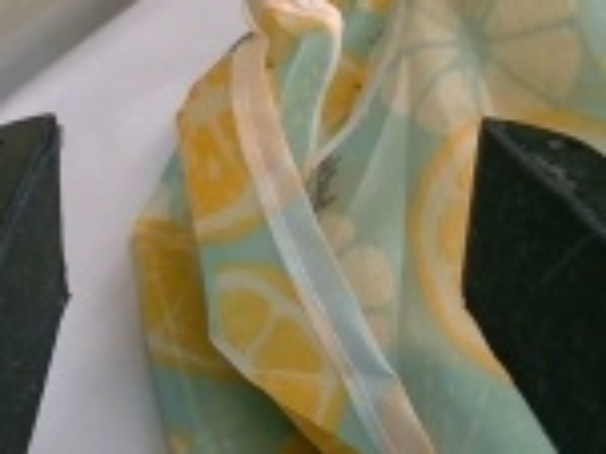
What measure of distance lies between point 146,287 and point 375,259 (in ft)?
0.186

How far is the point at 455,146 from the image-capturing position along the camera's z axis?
15.5 centimetres

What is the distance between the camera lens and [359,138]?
0.163 meters

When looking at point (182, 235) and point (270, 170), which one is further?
point (182, 235)

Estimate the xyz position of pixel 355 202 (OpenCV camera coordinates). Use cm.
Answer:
(0.9, -0.4, 15.5)

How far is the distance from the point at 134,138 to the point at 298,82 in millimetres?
69

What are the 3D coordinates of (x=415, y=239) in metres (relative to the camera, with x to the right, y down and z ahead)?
(0.018, 0.002, 0.149)

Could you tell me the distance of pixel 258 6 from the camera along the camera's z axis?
0.528ft

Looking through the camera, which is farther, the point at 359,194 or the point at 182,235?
the point at 182,235

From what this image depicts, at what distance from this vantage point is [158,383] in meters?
0.175

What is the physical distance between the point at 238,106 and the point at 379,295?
0.125 ft

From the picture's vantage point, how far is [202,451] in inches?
6.51

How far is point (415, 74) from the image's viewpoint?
163 millimetres

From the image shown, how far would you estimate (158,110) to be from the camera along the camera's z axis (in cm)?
21.5

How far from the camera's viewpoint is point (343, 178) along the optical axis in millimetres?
159

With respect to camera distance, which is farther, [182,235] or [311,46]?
[182,235]

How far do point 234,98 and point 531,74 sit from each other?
0.171 ft

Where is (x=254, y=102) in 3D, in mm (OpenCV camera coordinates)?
(-8, -21, 143)

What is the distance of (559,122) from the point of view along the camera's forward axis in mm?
154

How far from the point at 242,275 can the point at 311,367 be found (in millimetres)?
17

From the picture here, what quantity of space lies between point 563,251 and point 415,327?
57mm
